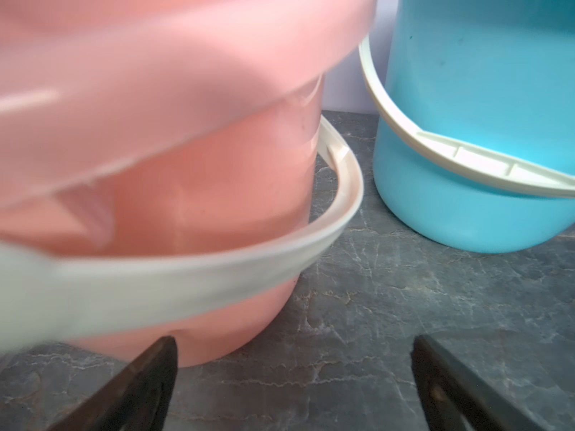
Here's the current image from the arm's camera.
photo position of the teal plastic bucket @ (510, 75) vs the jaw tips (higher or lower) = higher
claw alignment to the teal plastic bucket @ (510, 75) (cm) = right by 10, up by 9
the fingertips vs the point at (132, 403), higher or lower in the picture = higher
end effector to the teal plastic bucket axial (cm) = 7
